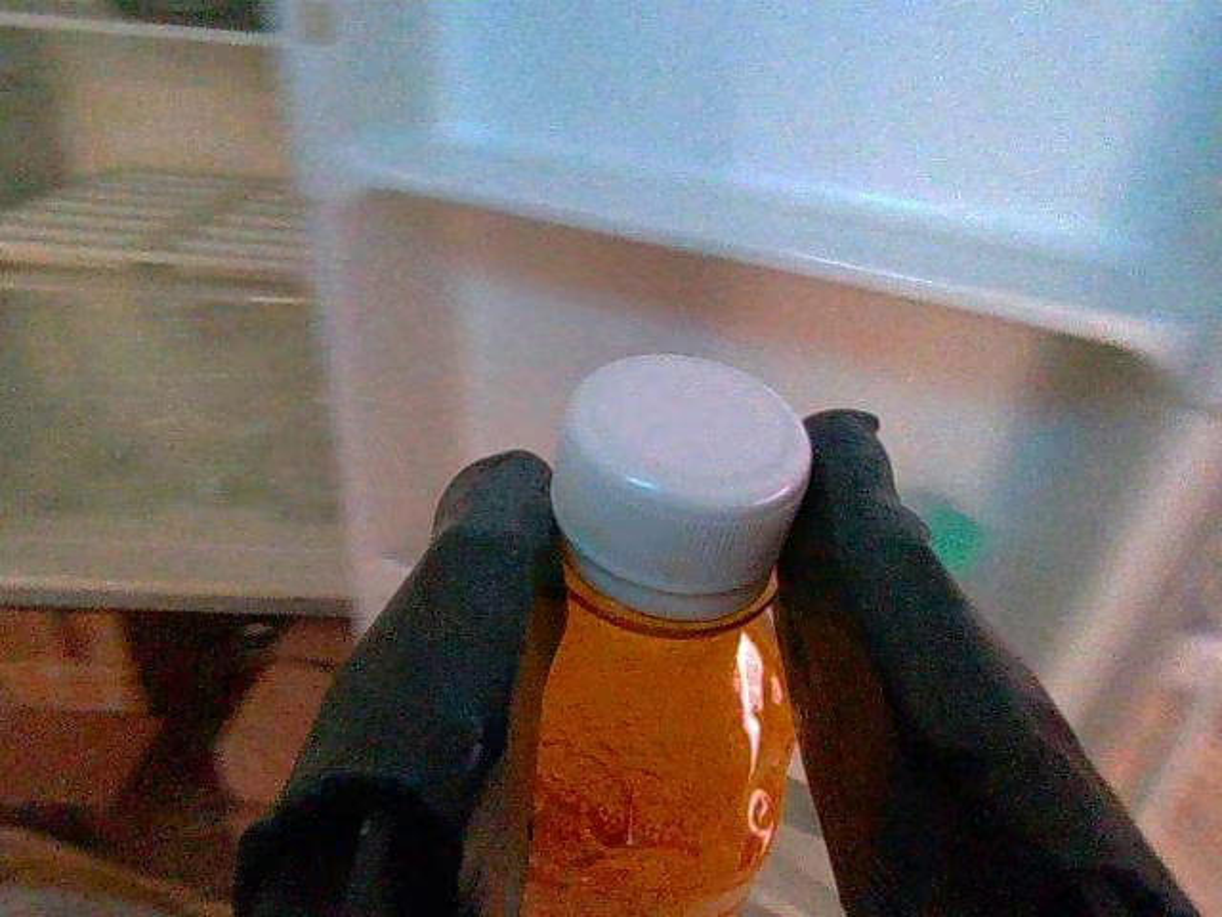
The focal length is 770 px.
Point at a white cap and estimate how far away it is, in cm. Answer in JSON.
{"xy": [680, 467], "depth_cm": 7.8}
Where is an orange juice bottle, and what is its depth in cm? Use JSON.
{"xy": [659, 728], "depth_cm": 9.6}
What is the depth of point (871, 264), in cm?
23.0
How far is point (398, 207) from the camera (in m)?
0.327
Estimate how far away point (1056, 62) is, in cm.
23.1
